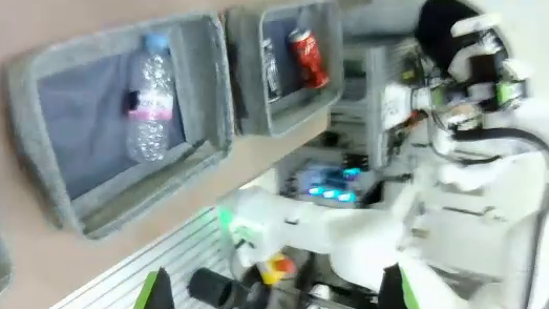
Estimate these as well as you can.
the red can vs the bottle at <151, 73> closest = The bottle.
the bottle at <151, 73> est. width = 2.2 in.
